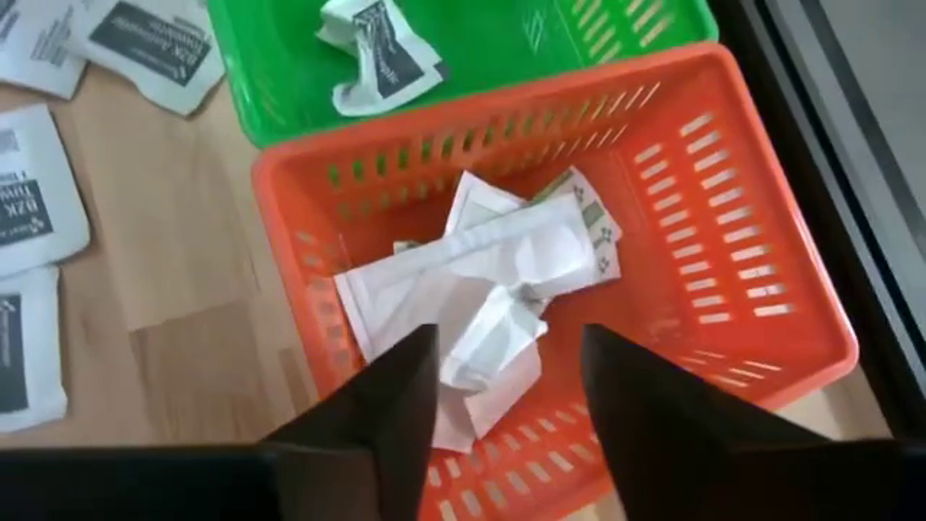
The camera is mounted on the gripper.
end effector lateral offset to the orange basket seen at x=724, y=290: Right by 8.4 centimetres.
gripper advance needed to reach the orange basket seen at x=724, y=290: 6.5 centimetres.
